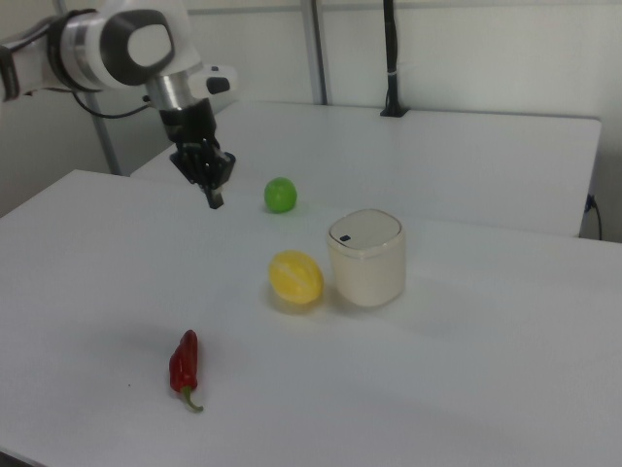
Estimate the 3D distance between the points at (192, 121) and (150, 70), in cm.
11.7
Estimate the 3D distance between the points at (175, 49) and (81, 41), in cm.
12.6
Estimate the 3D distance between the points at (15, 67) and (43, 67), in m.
0.042
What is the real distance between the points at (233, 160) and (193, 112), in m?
0.091
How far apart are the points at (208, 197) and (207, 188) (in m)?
0.021
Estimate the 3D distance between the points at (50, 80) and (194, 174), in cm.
24.5
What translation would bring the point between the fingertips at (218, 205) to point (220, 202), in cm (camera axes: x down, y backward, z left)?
-0.4, 1.7, -0.6
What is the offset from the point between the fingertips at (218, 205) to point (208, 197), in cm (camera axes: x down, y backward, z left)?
-1.2, 1.6, 1.3
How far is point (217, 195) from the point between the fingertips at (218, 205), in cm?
2.9
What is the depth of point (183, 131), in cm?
85.2
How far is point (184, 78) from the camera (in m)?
0.812
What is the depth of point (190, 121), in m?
0.846
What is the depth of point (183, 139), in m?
0.859
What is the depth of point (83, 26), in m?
0.715
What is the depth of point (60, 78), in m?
0.760
